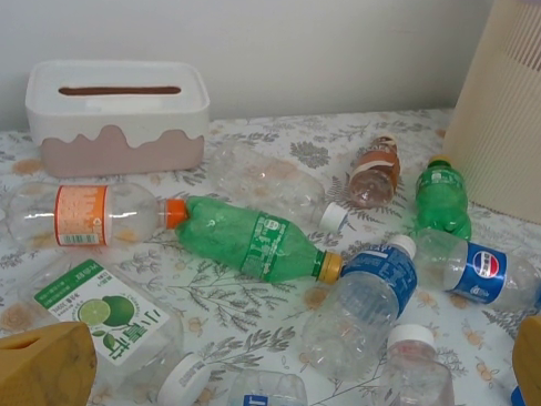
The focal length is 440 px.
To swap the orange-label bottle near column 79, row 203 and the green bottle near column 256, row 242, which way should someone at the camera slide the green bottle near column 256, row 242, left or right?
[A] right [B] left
B

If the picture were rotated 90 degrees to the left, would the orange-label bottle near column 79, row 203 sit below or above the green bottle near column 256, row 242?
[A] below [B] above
A

